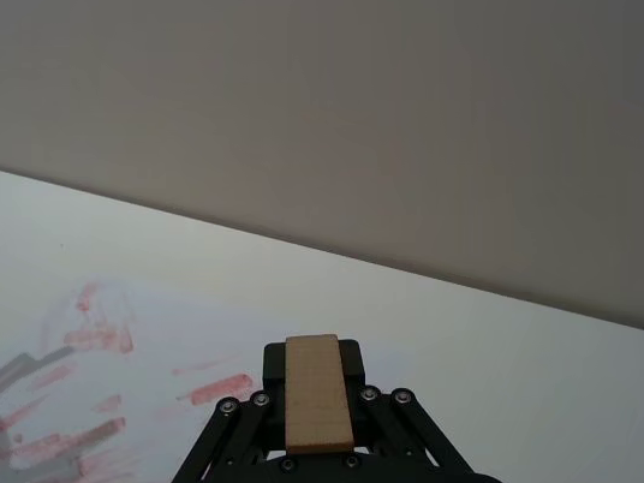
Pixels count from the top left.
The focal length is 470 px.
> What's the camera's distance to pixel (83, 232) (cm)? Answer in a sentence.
Along the camera's viewing axis, pixel (83, 232) is 47.1cm out.
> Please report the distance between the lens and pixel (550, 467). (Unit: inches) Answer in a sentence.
The camera sees pixel (550, 467) at a depth of 11.3in.
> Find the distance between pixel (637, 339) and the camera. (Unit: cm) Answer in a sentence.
Seen from the camera, pixel (637, 339) lies at a depth of 35.8cm.
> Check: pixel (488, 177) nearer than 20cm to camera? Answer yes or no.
No.
